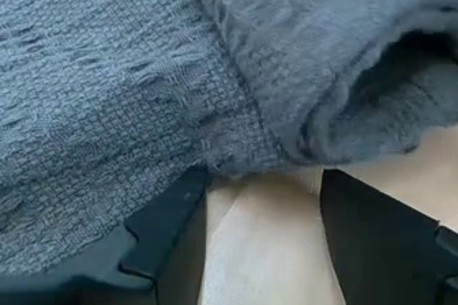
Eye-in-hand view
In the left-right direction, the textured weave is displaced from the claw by 5.6 cm left.
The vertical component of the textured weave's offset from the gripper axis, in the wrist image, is 3.4 cm up.
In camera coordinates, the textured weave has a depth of 12.5 cm.
